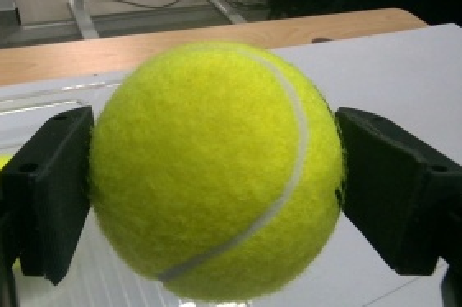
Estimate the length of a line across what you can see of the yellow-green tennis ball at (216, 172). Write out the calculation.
Actual size ≈ 6.5 cm
Edges: (91, 172), (342, 172)
Size in the image = 342 - 91 = 251 px
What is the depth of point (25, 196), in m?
0.075
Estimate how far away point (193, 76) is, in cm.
8.5
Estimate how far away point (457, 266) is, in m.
0.073
